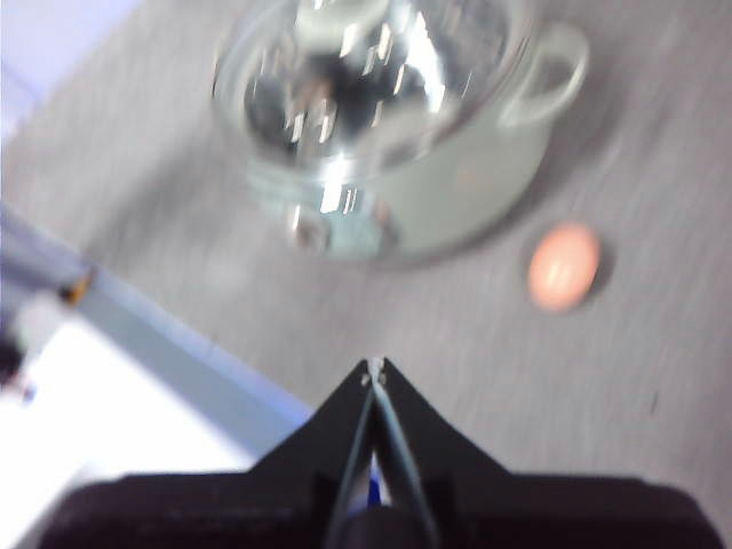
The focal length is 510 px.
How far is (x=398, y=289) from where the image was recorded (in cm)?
42.7

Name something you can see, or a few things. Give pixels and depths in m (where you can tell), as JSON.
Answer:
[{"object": "egg", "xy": [564, 265], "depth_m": 0.348}, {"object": "pot", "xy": [399, 138]}]

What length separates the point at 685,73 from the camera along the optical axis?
1.400 feet

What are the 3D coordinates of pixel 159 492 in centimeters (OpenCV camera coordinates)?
(-2.3, 2.3, 5.5)

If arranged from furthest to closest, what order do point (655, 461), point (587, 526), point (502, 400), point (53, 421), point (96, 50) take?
point (96, 50) → point (53, 421) → point (502, 400) → point (655, 461) → point (587, 526)

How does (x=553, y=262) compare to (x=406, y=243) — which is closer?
(x=553, y=262)

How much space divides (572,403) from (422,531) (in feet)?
0.990

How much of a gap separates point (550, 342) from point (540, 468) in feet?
0.280

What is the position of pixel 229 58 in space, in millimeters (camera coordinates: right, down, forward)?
(-120, -177, 427)

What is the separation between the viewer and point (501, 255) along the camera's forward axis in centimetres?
41.0

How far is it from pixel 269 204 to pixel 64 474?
0.295 metres

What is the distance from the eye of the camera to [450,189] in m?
0.344

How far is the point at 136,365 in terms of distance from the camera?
0.473m

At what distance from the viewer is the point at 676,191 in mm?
384

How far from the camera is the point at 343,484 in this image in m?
0.081

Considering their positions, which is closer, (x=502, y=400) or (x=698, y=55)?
(x=502, y=400)

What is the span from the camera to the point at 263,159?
361 mm

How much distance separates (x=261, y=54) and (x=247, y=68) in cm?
1.9
